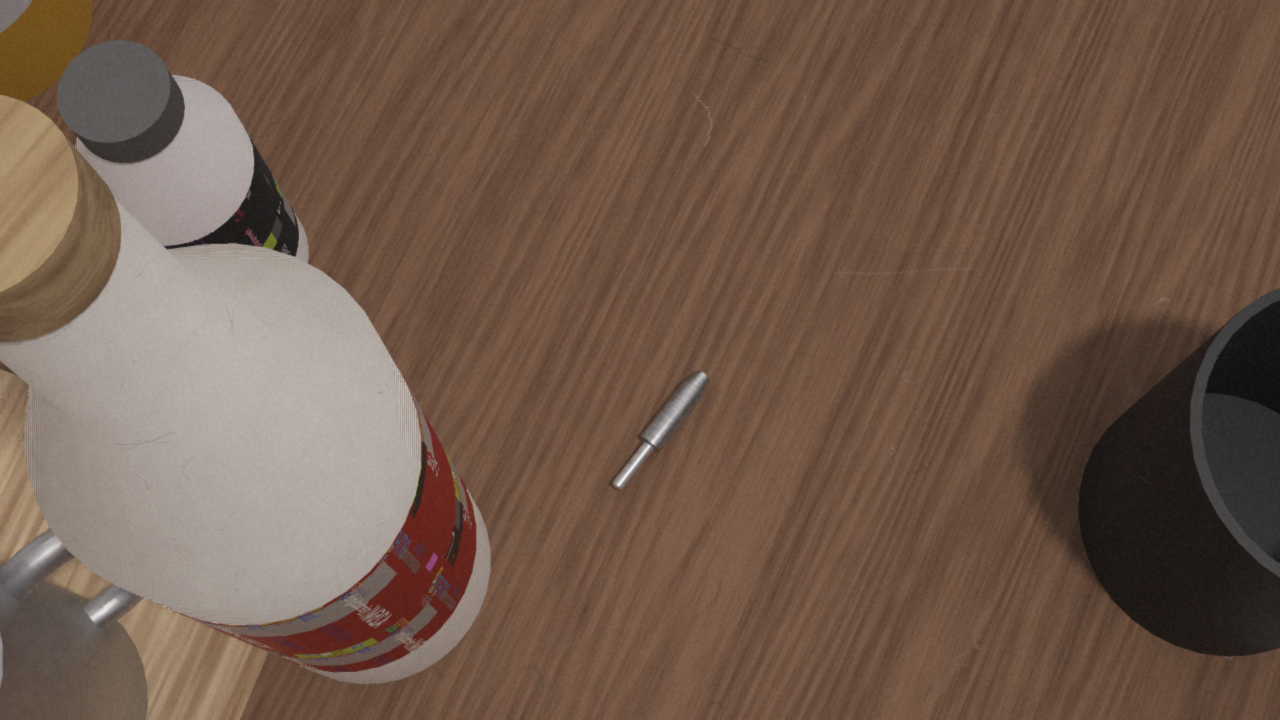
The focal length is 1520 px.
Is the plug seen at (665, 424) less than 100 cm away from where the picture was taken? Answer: Yes.
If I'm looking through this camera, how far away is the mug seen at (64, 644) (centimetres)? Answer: 41.6
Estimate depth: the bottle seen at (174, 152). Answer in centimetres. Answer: 41.7
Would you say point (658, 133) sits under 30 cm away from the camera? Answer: No.
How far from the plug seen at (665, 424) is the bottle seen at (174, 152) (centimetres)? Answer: 17.4
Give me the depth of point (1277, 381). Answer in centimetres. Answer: 47.6
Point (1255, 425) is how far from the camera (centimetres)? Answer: 49.5
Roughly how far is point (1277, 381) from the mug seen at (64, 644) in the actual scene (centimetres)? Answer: 36.9
